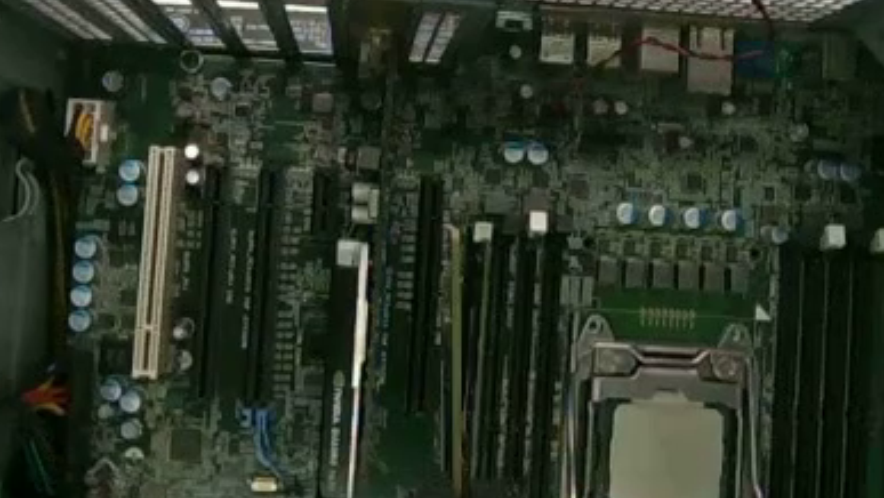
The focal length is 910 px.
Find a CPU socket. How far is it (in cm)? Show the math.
Pixel: (661, 474)
Opposite edges: (564, 439), (754, 444)
Apparent size = sqrt((754 - 564)^2 + (444 - 439)^2) = 190 px
Physical size ≈ 7.4 cm
Depth = focal length * physical size / apparent size = 910 * 7.4 / 190 = 35.4 cm
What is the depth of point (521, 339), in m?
0.35
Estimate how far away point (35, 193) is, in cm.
31.0
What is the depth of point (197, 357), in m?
0.34
